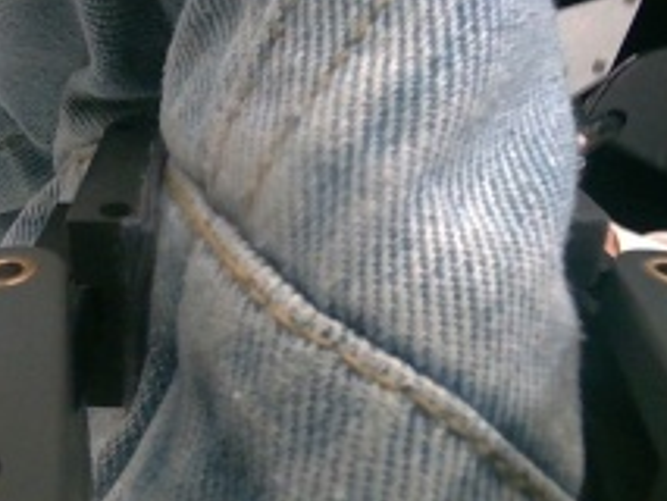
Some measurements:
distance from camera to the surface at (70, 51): 0.098 meters.
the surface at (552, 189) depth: 0.076 meters.
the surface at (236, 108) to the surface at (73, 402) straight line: 0.035 meters.
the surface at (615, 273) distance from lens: 0.083 meters.
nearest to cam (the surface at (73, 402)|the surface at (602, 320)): The surface at (73, 402).
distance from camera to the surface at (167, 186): 0.086 meters.
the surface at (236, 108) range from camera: 0.073 meters.
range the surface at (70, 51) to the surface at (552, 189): 0.071 meters.
